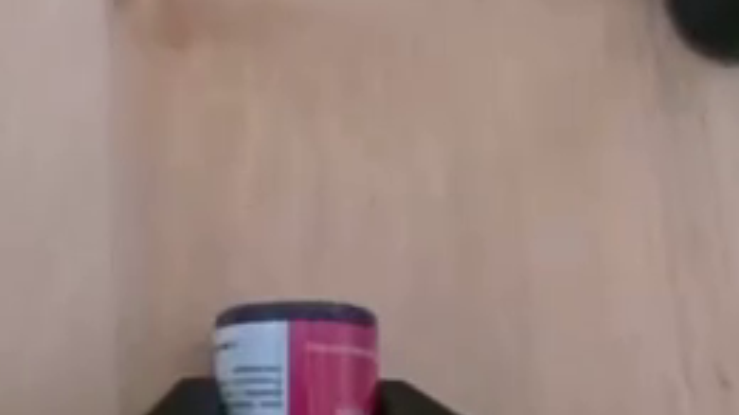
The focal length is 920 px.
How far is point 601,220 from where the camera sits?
128mm

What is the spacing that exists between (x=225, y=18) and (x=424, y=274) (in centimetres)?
4.1

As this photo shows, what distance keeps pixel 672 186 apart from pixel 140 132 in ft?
0.235

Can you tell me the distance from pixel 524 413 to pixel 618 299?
0.80 inches

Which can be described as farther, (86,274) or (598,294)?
(598,294)

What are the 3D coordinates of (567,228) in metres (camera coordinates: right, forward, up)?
(0.025, 0.126, -0.003)

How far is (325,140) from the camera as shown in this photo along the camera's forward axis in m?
0.118

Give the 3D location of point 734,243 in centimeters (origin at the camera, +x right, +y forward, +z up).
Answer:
(4.8, 13.3, -0.5)

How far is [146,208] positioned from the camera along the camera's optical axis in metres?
0.108

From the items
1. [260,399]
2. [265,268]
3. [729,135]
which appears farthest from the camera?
[729,135]

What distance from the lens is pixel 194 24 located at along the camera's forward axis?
11.6 cm

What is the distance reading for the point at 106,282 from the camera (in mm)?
100

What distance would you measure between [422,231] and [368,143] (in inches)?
0.52

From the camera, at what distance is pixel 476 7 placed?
13.0 centimetres

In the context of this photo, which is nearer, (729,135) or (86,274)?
(86,274)

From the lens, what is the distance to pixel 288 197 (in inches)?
4.50

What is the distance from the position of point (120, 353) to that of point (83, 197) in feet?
0.065

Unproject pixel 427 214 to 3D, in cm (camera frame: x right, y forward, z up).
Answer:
(0.7, 12.0, -0.1)

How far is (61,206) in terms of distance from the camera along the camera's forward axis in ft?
0.344

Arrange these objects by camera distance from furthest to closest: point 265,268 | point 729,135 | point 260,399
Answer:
1. point 729,135
2. point 265,268
3. point 260,399

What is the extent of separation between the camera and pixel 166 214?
4.26 inches

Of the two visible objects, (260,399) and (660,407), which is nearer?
(260,399)
